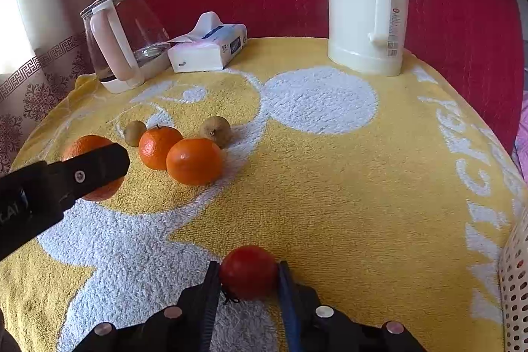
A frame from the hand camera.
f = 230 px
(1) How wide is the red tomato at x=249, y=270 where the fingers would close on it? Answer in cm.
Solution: 2.9 cm
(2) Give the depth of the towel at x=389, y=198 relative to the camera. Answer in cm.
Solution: 14.3 cm
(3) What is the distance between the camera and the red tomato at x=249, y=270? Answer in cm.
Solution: 11.0 cm
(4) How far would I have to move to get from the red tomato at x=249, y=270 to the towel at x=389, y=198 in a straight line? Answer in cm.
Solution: 11.1 cm
